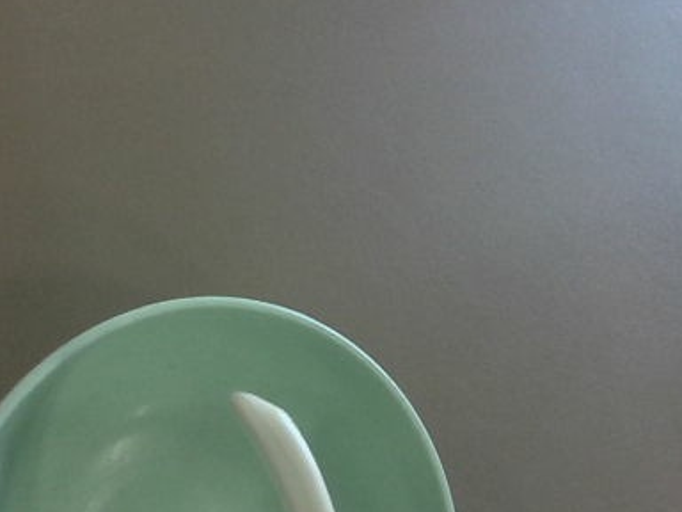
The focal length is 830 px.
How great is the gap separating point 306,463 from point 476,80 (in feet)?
0.588

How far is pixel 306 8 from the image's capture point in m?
0.308

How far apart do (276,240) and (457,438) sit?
3.80 inches

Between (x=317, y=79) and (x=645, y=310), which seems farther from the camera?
(x=645, y=310)

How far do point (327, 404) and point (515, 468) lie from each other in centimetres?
10.1

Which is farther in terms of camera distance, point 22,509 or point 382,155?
point 382,155

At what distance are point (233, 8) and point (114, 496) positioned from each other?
17.0cm

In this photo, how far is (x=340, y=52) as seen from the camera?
310 millimetres

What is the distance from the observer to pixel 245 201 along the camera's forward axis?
10.98 inches

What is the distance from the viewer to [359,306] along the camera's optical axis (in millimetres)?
291

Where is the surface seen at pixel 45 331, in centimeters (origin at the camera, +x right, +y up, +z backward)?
(-8.7, -2.2, -23.9)

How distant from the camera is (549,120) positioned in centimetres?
35.3

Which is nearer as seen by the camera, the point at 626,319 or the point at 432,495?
the point at 432,495

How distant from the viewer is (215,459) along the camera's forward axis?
9.74 inches

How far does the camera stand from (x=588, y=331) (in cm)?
33.7

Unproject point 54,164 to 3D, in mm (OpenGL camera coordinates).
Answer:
(-88, 28, -251)

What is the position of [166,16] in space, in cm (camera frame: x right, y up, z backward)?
(-6.0, 8.1, -28.0)

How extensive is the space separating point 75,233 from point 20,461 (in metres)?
0.072

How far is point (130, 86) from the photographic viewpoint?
0.269 m

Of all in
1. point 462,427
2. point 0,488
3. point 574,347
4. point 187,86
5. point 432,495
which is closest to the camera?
point 0,488

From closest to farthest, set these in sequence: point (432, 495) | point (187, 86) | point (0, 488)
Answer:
point (0, 488) → point (432, 495) → point (187, 86)

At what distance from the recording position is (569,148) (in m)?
0.354
